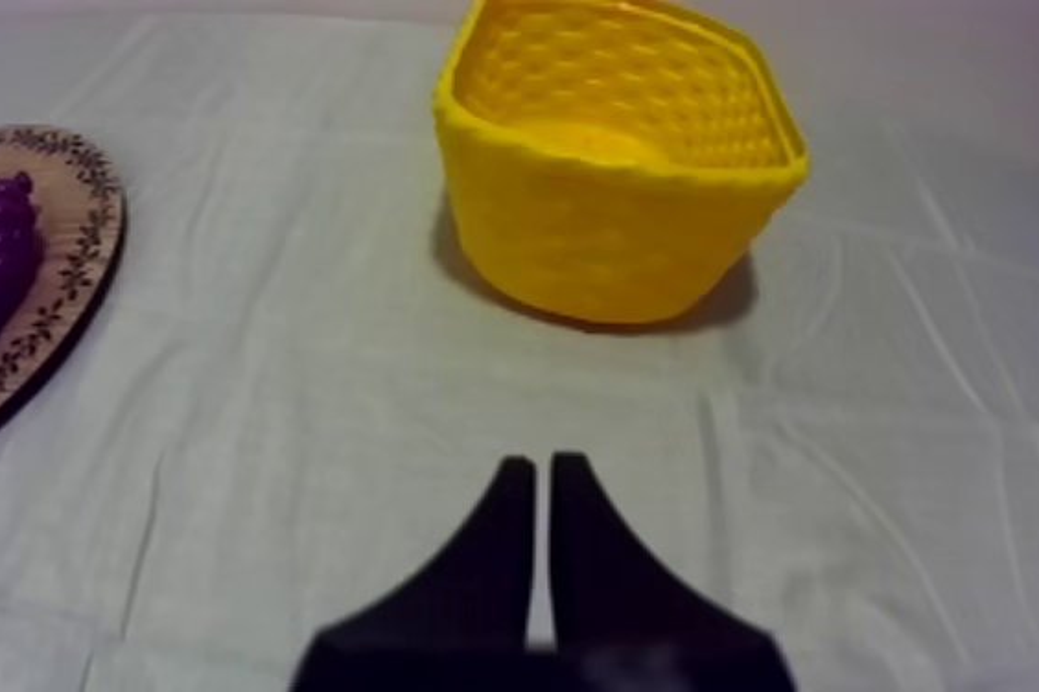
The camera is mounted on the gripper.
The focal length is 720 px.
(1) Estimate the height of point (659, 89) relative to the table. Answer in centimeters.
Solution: 4.5 cm
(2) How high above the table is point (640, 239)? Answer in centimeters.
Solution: 6.8 cm
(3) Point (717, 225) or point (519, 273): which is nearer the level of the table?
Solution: Point (519, 273)
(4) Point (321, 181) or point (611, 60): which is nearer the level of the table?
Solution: Point (321, 181)
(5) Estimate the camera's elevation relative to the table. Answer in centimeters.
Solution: 26.0 cm
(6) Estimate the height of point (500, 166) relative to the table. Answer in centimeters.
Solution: 8.9 cm
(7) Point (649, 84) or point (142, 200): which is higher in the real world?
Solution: Point (649, 84)
